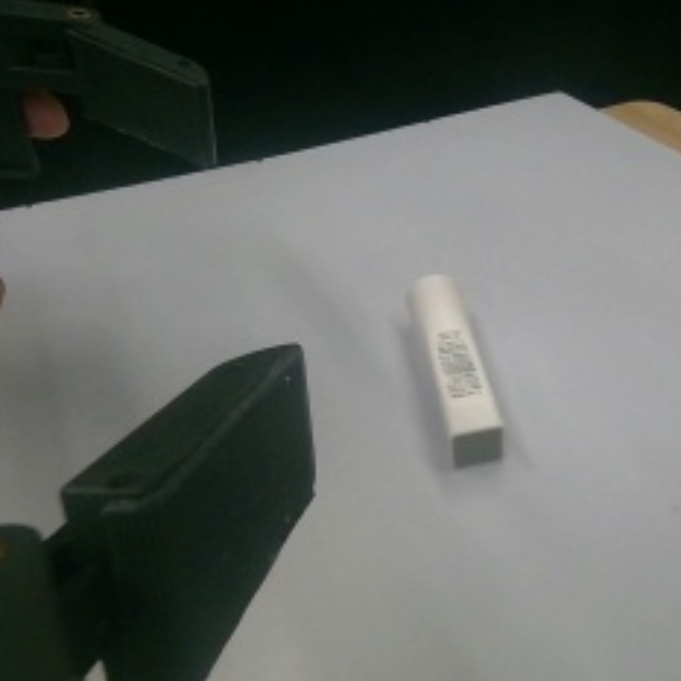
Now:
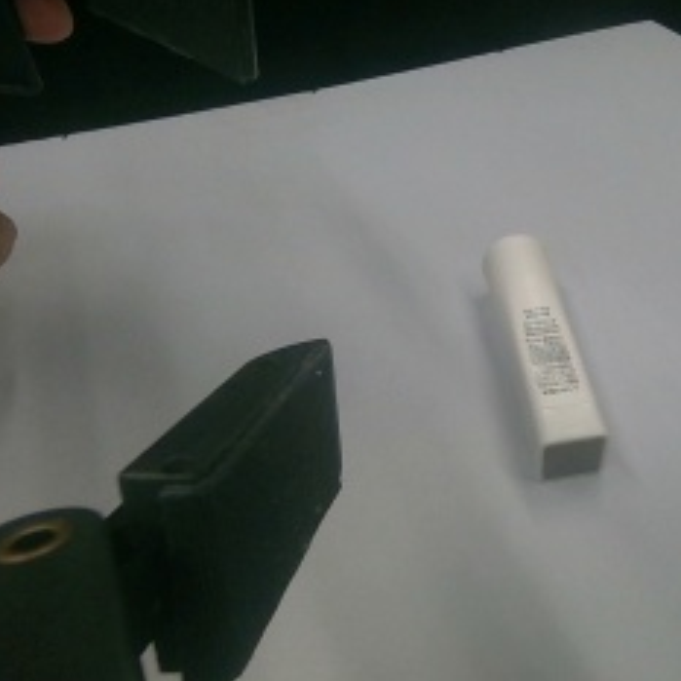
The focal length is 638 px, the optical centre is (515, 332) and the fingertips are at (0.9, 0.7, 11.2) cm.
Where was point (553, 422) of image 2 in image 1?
[460, 418]
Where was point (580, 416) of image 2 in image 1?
[482, 413]
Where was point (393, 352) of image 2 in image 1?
[330, 375]
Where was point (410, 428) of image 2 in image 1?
[345, 434]
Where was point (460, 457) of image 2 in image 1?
[387, 455]
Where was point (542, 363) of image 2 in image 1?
[452, 374]
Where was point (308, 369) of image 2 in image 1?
[275, 376]
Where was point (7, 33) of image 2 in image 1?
[16, 133]
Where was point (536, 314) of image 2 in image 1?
[448, 336]
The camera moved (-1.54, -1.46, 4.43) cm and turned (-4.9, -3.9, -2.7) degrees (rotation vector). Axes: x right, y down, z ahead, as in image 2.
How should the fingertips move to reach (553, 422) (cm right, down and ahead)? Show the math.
In image 1: (460, 418)
Lens distortion: small
Without the rotation = (460, 418) rotated by (4.9, 3.9, 2.7) degrees = (501, 361)
Parallax in y = 361 - 422 = -61 px
Pixels from centre = 361 - 332 = 29 px
Depth = (focal length * move down - pixels from centre * move ahead) / parallax = (638 * (-1.46) - 29 * 4.43) / (-61) = (-931.48 - 128.47) / (-61) = -1059.95 / (-61) = 17.4 cm
Right of the camera = (x - centre x) * depth / focal length = (553 - 515) * 17.4 / 638 = 1.0 cm
Down from the camera = (y - centre y) * depth / focal length = (422 - 332) * 17.4 / 638 = 2.5 cm
Offset = (right, down, depth) - fingertips = (1.0, 2.5, 17.4) - (0.9, 0.7, 11.2) = (0.1, 1.8, 6.2) cm
Between the fingers? no
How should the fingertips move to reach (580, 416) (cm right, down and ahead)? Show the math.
In image 1: (482, 413)
Lens distortion: small
Without the rotation = (482, 413) rotated by (4.9, 3.9, 2.7) degrees = (523, 357)
Parallax in y = 357 - 416 = -59 px
Pixels from centre = 357 - 332 = 25 px
Depth = (focal length * move down - pixels from centre * move ahead) / parallax = (638 * (-1.46) - 25 * 4.43) / (-59) = (-931.48 - 110.75) / (-59) = -1042.23 / (-59) = 17.7 cm
Right of the camera = (x - centre x) * depth / focal length = (580 - 515) * 17.7 / 638 = 1.8 cm
Down from the camera = (y - centre y) * depth / focal length = (416 - 332) * 17.7 / 638 = 2.3 cm
Offset = (right, down, depth) - fingertips = (1.8, 2.3, 17.7) - (0.9, 0.7, 11.2) = (0.9, 1.6, 6.5) cm
Between the fingers? no
